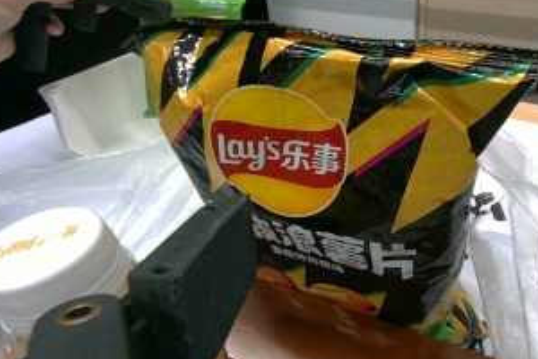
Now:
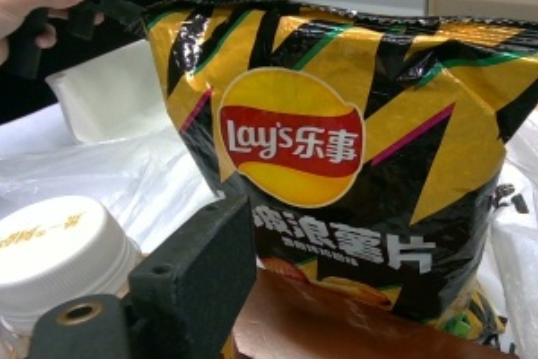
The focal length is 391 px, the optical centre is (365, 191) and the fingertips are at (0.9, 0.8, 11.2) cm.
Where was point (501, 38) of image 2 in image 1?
[471, 60]
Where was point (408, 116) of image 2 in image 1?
[387, 131]
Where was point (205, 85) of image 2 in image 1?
[196, 100]
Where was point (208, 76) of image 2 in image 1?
[200, 92]
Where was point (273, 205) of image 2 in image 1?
[261, 214]
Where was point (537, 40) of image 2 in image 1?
[504, 62]
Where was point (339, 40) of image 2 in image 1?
[322, 61]
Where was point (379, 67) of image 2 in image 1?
[359, 86]
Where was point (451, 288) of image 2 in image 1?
[433, 293]
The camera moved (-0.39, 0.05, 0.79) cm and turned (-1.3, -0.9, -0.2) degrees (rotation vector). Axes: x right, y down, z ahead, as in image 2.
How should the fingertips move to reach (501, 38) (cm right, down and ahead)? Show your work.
In image 1: (471, 60)
Lens distortion: small
Without the rotation = (471, 60) rotated by (1.3, 0.9, 0.2) degrees = (479, 50)
Parallax in x = 479 - 501 = -22 px
Pixels from centre = 479 - 365 = 114 px
Depth = (focal length × move right - pixels from centre × move ahead) / parallax = (391 × (-0.39) - 114 × 0.79) / (-22) = (-152.49 - 90.06) / (-22) = -242.55 / (-22) = 11.0 cm
Right of the camera = (x - centre x) × depth / focal length = (501 - 365) × 11.0 / 391 = 3.8 cm
Down from the camera = (y - centre y) × depth / focal length = (38 - 191) × 11.0 / 391 = -4.3 cm
From the fingertips = (right, down, depth) - fingertips = (3.8, -4.3, 11.0) - (0.9, 0.8, 11.2) = (2.9, -5.1, -0.2) cm
Between the fingers? no
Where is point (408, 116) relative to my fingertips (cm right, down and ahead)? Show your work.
In image 1: (387, 131)
Lens distortion: small
Without the rotation = (387, 131) rotated by (1.3, 0.9, 0.2) degrees = (393, 122)
Parallax in x = 393 - 408 = -15 px
Pixels from centre = 393 - 365 = 28 px
Depth = (focal length × move right - pixels from centre × move ahead) / parallax = (391 × (-0.39) - 28 × 0.79) / (-15) = (-152.49 - 22.12) / (-15) = -174.61 / (-15) = 11.6 cm
Right of the camera = (x - centre x) × depth / focal length = (408 - 365) × 11.6 / 391 = 1.3 cm
Down from the camera = (y - centre y) × depth / focal length = (116 - 191) × 11.6 / 391 = -2.2 cm
From the fingertips = (right, down, depth) - fingertips = (1.3, -2.2, 11.6) - (0.9, 0.8, 11.2) = (0.4, -3.0, 0.4) cm
Between the fingers? no
